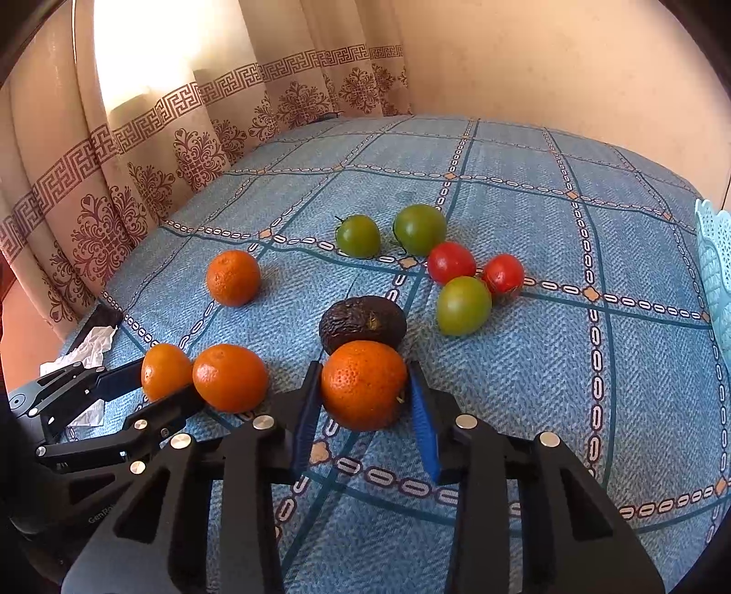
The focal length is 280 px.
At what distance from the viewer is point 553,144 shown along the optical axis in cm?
28.6

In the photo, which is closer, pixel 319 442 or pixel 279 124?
pixel 319 442

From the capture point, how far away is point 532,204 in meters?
0.201

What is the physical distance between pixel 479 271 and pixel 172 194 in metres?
0.526

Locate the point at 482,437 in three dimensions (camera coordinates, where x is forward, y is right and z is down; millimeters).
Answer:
(67, 34, 38)

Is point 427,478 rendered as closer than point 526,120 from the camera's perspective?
Yes

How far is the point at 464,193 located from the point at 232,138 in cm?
49.8

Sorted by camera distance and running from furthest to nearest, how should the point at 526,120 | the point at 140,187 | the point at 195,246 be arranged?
the point at 526,120 > the point at 140,187 > the point at 195,246

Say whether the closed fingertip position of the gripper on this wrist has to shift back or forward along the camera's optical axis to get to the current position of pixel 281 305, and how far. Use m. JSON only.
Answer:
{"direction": "forward", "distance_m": 0.048}

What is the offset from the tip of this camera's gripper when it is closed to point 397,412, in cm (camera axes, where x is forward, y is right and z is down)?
(-2.2, 1.3, 0.9)

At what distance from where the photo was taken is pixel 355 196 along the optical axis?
0.247 metres

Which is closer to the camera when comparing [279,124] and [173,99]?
[173,99]

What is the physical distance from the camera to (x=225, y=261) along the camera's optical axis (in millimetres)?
169

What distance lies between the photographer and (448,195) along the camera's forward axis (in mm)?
227

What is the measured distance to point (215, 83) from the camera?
0.369 metres

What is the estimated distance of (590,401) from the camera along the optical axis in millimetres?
97

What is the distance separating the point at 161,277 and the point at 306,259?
169mm

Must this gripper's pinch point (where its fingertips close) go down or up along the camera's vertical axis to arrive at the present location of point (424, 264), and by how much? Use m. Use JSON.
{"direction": "up", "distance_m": 0.059}

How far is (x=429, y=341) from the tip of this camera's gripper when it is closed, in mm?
39

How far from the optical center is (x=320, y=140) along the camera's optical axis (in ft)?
1.259

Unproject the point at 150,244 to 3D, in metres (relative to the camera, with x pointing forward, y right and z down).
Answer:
(0.274, -0.265, -0.069)

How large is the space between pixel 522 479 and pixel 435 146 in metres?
0.345

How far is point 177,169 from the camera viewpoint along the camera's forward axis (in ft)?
1.272

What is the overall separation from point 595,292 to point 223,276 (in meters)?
0.240

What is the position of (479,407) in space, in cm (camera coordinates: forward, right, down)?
(11.4, 5.3, 4.9)

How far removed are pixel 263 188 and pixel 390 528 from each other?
339 mm

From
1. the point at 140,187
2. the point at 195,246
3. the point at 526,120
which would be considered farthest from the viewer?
the point at 526,120
